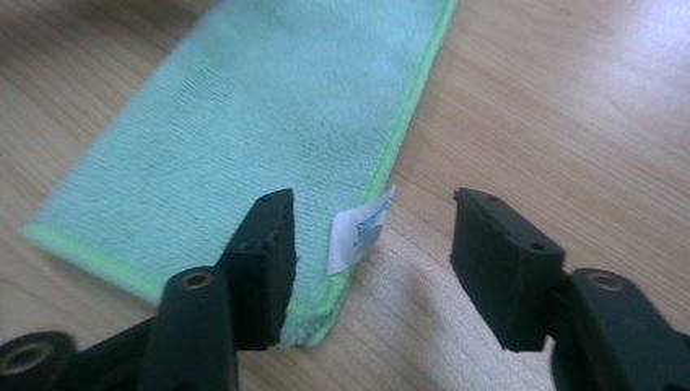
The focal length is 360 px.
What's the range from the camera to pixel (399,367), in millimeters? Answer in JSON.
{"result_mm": 121}

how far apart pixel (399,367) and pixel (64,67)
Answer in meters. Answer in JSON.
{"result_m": 0.221}

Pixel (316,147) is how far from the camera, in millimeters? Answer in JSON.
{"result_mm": 162}

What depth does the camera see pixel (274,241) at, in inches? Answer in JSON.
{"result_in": 3.0}

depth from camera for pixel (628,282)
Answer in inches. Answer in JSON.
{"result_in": 2.6}

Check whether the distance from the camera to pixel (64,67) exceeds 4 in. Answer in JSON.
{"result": true}

